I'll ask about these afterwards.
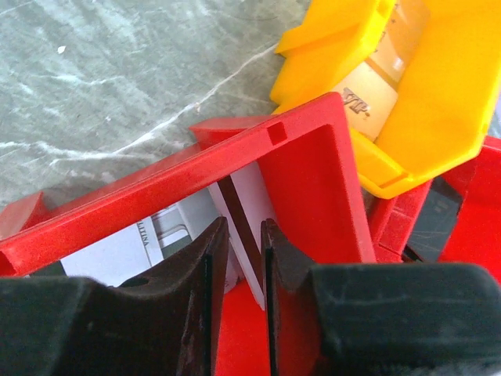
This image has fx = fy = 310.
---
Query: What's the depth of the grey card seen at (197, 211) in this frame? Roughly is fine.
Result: 179 mm, roughly.
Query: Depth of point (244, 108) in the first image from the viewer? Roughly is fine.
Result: The depth is 189 mm.
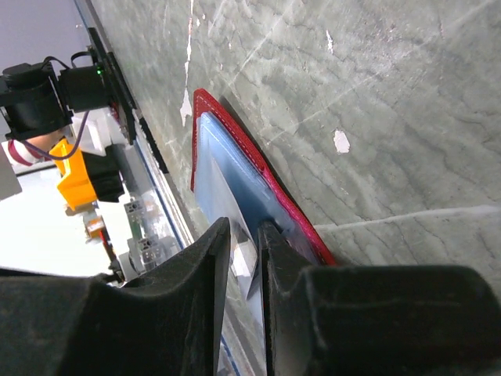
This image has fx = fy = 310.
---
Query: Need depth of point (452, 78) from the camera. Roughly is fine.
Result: Roughly 65 mm.
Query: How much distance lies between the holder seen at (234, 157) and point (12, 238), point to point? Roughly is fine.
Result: That's roughly 3332 mm.
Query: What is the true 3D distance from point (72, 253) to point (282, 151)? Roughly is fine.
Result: Estimated: 3118 mm.
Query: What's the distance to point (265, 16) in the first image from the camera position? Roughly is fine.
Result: 186 mm from the camera.
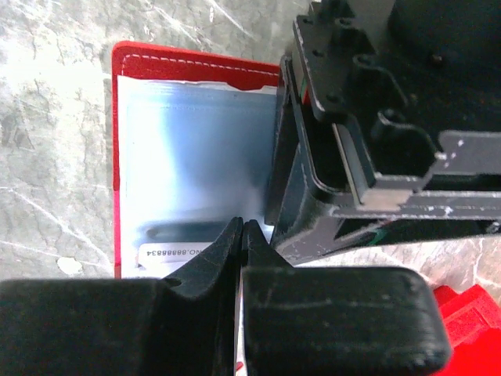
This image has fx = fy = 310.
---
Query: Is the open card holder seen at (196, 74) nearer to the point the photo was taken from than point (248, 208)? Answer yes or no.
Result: yes
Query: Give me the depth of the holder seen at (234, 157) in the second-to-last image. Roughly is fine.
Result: Its depth is about 146 mm.
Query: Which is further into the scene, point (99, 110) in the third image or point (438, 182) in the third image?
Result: Point (99, 110) in the third image lies farther out.
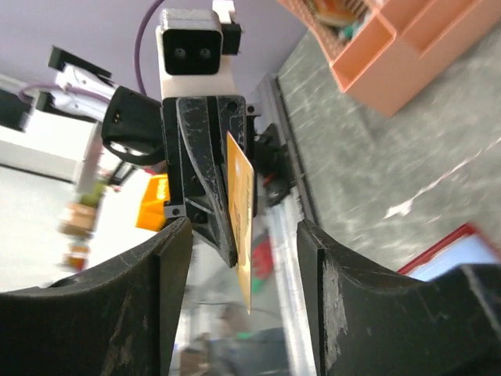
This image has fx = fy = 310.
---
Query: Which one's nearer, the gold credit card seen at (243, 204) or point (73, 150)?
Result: Pretty sure it's the gold credit card seen at (243, 204).
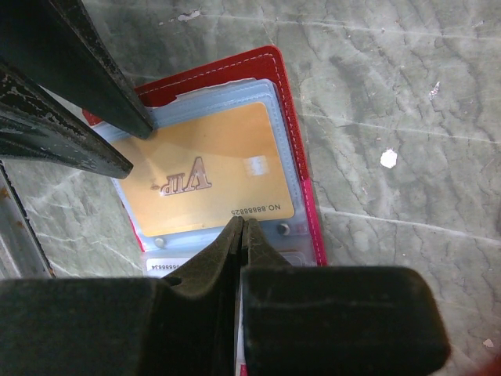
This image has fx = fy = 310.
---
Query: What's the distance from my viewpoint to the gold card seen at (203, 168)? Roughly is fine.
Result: Close to 142 mm.
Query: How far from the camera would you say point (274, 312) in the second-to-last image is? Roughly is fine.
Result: The camera is 522 mm from point (274, 312) in the second-to-last image.
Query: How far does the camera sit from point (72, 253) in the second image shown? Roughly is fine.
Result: I'd say 2707 mm.
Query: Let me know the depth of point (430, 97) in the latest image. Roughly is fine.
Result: Depth: 116 mm.
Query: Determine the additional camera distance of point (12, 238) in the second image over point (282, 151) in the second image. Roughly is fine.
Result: Just about 2539 mm.
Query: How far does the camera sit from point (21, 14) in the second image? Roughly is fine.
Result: Point (21, 14) in the second image sits about 595 mm away.
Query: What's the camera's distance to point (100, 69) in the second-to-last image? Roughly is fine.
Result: About 476 mm from the camera.
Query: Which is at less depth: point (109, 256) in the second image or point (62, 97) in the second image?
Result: Point (62, 97) in the second image is in front.
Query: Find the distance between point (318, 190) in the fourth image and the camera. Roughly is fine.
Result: About 506 mm.
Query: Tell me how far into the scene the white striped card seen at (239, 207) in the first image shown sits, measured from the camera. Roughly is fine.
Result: 178 mm from the camera.
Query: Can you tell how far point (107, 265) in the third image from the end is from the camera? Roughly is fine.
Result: 149 mm from the camera.
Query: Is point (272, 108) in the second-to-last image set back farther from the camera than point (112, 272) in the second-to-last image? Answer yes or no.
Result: yes
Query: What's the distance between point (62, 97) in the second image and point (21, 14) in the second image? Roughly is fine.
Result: About 326 mm, straight-line.
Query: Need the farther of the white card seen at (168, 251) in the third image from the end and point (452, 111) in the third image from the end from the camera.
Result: the white card seen at (168, 251) in the third image from the end
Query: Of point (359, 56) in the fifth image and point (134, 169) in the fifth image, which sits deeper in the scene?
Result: point (134, 169) in the fifth image
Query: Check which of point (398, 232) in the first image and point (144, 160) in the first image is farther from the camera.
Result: Point (398, 232) in the first image is the more distant one.
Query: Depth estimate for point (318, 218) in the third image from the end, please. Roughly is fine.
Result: I'd estimate 76 mm.
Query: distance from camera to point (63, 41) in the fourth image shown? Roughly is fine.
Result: About 685 mm from the camera.
